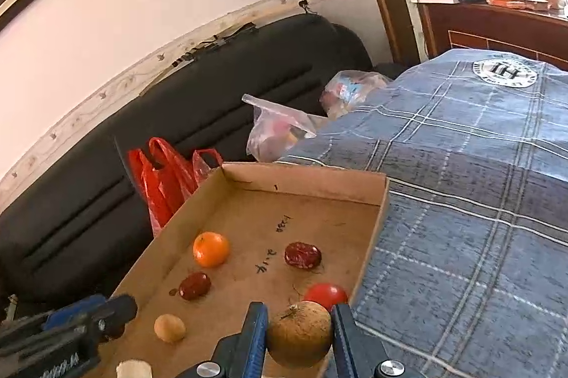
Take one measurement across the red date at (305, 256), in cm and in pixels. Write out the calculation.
Real size: about 3.1 cm
Edge pixels: (285, 251), (320, 260)
Apparent size = sqrt((320 - 285)^2 + (260 - 251)^2) = 36 px
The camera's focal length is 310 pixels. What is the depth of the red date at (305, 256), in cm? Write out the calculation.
Depth = focal length * real size / apparent size = 310 * 3.1 / 36 = 26.7 cm
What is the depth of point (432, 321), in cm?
19.6
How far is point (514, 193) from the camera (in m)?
0.238
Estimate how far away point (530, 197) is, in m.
0.227
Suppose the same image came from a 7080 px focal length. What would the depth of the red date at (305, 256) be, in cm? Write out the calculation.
Depth = focal length * real size / apparent size = 7080 * 3.1 / 36 = 609.7 cm
